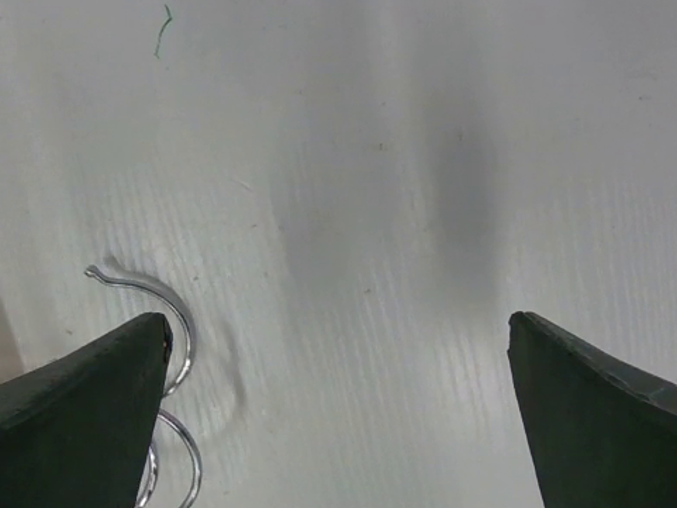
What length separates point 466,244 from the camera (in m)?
0.211

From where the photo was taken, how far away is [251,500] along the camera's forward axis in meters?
0.232

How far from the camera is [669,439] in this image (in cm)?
7.6

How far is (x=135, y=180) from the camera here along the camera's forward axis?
0.697ft

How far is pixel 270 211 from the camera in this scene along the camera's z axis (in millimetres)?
212

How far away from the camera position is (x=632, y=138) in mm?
203

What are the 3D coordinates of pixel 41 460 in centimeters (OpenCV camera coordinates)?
(-4.3, 3.0, 8.8)

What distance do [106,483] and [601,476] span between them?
0.087 m

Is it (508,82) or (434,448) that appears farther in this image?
(434,448)

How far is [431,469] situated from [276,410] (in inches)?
2.43

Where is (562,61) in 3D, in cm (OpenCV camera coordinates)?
(7.4, -6.4, 20.0)

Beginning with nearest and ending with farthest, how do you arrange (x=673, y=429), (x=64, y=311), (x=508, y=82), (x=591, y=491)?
(x=673, y=429) < (x=591, y=491) < (x=508, y=82) < (x=64, y=311)

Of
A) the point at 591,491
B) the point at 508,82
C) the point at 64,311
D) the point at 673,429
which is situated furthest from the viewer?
the point at 64,311

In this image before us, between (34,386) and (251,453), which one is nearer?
(34,386)

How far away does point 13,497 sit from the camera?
0.081 metres

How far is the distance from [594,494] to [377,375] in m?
0.125

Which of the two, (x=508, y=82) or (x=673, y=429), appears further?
(x=508, y=82)

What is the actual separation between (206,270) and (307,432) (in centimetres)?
7.1

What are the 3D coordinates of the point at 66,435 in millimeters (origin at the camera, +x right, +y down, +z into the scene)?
(-43, 29, 96)

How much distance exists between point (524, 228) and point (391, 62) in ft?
0.237

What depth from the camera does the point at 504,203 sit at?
0.208 metres

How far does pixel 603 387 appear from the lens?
0.096 metres

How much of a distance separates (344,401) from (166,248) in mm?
85
